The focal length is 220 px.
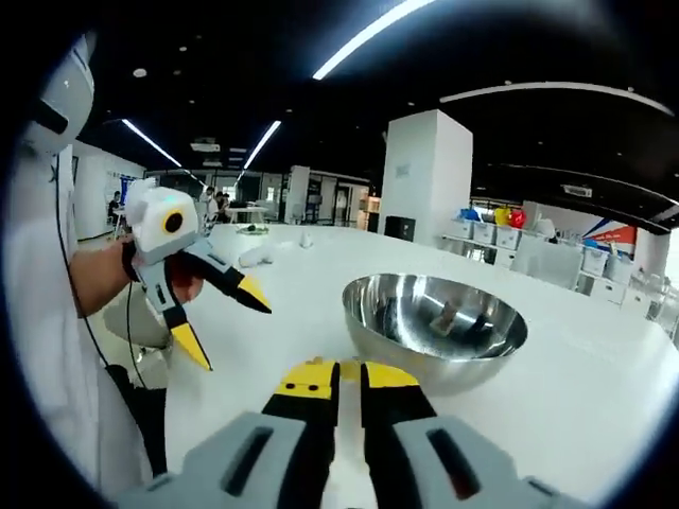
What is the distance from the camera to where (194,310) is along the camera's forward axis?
0.293 m

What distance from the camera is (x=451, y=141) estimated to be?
267.5cm

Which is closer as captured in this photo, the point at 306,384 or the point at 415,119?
the point at 306,384

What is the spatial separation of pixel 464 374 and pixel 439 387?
2.2 cm

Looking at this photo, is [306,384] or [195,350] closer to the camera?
[306,384]

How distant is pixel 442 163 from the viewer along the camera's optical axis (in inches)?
104.20

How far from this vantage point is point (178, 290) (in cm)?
19.3

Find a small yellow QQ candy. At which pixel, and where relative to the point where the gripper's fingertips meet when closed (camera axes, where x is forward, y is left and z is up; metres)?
(349,370), offset (-0.016, 0.011, -0.008)

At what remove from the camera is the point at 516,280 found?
0.701m

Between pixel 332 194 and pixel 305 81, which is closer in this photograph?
pixel 305 81

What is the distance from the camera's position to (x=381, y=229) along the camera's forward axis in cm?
342.9

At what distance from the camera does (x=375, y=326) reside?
0.810 feet

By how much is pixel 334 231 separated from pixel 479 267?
0.971 metres

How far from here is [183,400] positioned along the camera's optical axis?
0.130 m

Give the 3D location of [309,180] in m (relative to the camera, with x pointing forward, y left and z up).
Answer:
(5.906, 1.109, 2.060)

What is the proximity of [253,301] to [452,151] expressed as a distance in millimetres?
3316

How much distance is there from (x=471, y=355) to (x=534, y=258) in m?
1.313

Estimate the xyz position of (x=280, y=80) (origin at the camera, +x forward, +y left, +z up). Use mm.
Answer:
(2368, 983, 2507)
